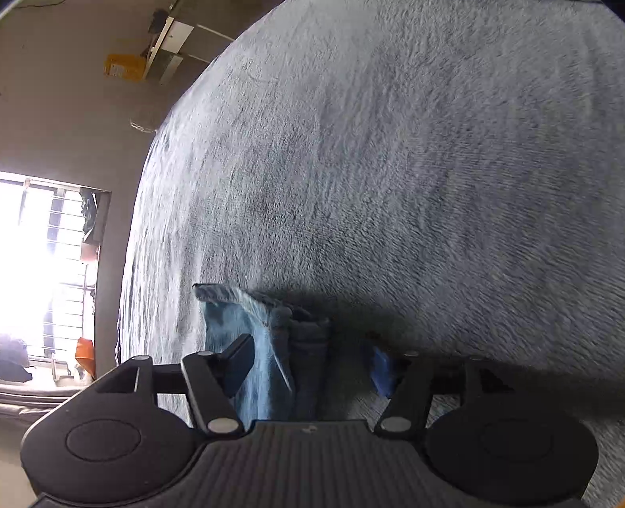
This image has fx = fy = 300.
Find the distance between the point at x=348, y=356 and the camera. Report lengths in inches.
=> 4.9 in
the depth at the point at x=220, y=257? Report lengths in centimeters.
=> 23.1 cm
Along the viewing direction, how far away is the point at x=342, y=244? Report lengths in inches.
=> 5.3 in
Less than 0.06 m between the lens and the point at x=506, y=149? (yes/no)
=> no
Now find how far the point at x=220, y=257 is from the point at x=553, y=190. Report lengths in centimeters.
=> 22.1 cm
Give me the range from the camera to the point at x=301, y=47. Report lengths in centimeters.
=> 20.0 cm
